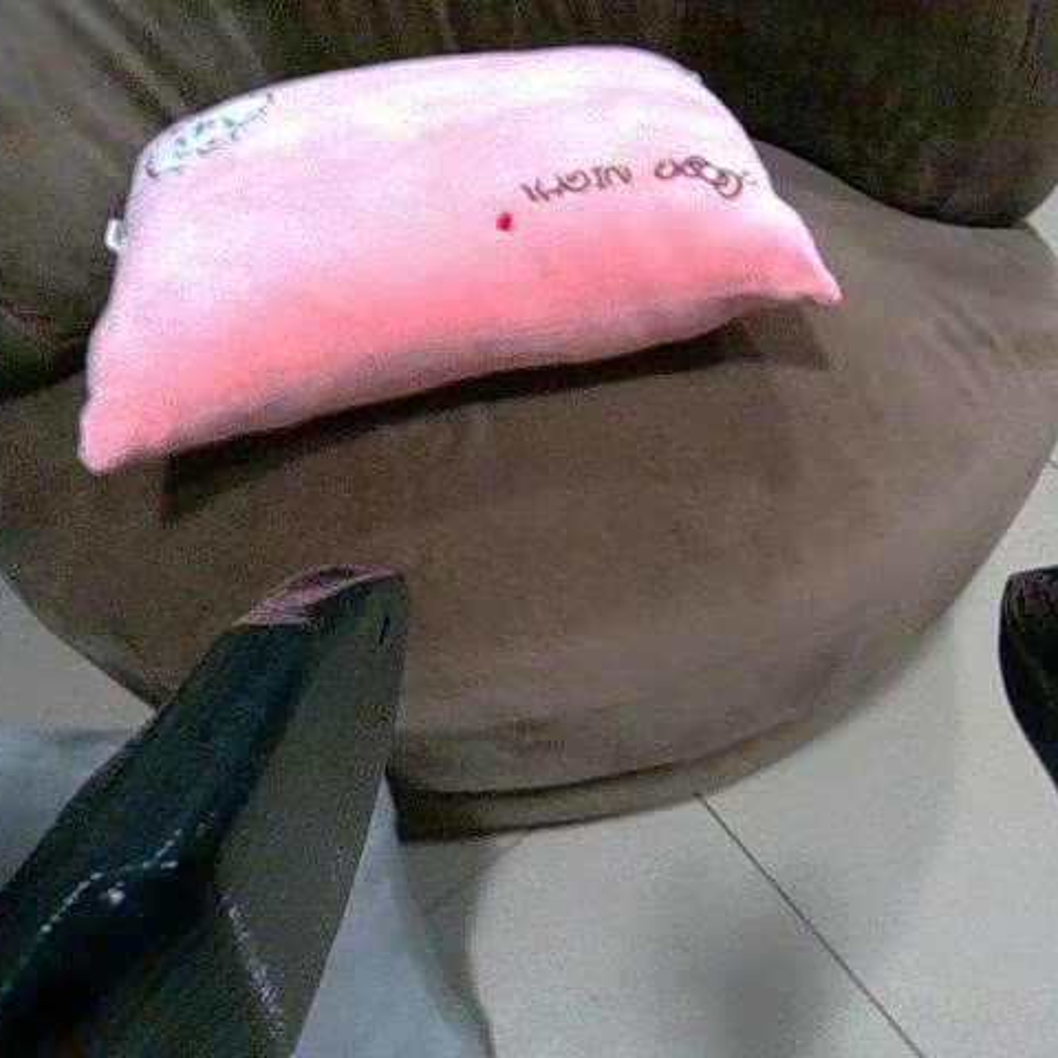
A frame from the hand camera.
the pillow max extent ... 35 cm
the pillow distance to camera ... 45 cm
